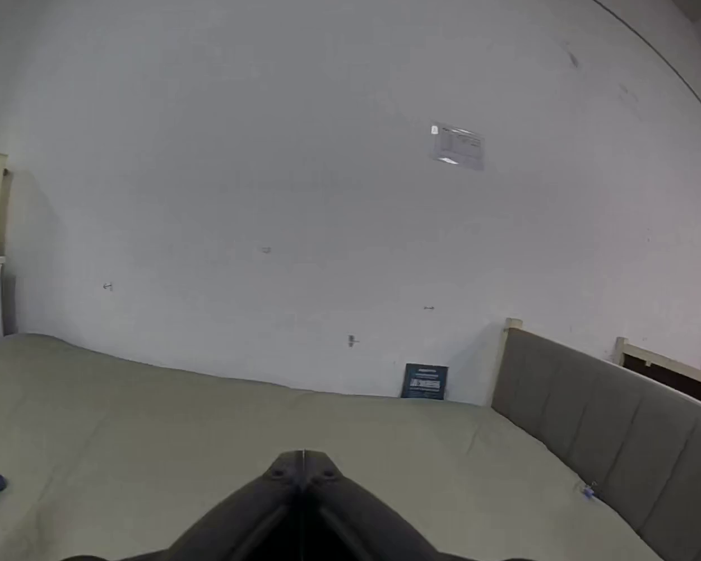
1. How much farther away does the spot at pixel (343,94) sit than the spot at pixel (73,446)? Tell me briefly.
Roughly 68.0 centimetres.
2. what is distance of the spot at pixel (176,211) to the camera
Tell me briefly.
Close to 102.8 centimetres.
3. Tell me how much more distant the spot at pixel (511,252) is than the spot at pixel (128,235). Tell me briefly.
by 19.4 centimetres
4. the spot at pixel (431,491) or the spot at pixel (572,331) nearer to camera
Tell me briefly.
The spot at pixel (431,491), I think.
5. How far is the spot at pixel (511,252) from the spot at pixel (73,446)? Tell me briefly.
Looks like 151.2 centimetres.
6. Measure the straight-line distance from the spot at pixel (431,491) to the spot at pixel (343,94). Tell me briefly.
~126.8 centimetres
